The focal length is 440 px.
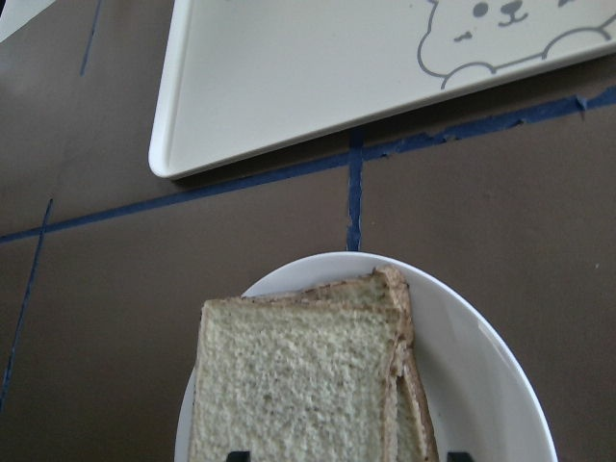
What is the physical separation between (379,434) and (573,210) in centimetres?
13.8

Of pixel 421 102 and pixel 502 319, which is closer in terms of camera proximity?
pixel 502 319

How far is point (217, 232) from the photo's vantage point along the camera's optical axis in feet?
1.139

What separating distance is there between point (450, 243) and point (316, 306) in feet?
0.283

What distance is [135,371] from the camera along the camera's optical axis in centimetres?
35.4

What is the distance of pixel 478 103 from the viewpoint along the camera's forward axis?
25.5cm

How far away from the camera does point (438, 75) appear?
27.4 cm

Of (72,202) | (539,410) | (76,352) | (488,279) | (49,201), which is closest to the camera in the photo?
(539,410)

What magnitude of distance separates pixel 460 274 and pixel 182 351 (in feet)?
0.688

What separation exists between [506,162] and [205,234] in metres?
0.225

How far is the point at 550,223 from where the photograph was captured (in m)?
0.217

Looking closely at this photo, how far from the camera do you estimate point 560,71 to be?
0.769ft

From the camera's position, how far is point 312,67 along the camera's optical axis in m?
0.339

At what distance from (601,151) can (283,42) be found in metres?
0.252

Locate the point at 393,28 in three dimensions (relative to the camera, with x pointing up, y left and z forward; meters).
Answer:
(0.138, -0.058, 0.306)

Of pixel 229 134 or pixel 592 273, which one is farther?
pixel 229 134

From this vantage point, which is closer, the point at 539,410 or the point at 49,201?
the point at 539,410

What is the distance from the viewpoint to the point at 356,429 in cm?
18.6

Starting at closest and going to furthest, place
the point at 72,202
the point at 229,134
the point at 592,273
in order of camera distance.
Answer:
1. the point at 592,273
2. the point at 229,134
3. the point at 72,202

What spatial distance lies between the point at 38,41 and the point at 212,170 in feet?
1.806

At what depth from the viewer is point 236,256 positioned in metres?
0.328

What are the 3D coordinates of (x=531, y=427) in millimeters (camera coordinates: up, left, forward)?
(-77, -86, 172)

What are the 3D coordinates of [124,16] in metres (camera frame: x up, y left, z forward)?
(0.266, 0.231, 0.555)
